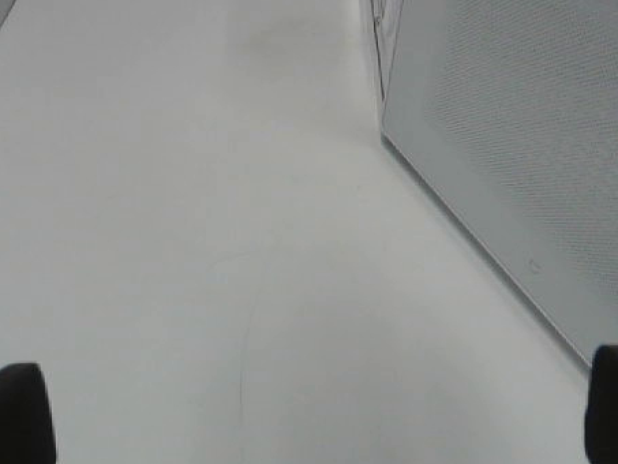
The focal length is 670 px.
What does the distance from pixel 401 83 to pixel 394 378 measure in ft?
0.696

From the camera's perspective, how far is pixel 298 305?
0.429 metres

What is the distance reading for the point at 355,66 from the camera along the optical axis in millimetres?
605

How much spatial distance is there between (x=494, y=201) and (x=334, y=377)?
152mm

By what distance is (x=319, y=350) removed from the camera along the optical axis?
16.05 inches

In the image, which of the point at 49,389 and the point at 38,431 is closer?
the point at 38,431

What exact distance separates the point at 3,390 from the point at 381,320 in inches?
13.16

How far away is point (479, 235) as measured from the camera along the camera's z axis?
46.0 centimetres

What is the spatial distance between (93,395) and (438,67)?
29.1 cm

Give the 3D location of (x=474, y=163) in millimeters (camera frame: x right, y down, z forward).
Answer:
(108, -45, 438)

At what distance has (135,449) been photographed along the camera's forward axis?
36.2 cm

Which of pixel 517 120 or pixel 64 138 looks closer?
pixel 517 120

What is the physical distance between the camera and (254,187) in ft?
1.629

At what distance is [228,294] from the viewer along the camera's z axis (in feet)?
1.419

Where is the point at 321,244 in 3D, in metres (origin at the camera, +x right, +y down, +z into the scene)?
(0.008, 0.009, 0.463)

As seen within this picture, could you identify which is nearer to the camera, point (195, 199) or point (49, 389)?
point (49, 389)

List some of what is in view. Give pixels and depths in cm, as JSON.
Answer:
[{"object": "door", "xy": [588, 128], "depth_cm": 34.3}]

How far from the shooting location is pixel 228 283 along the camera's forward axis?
17.25 inches
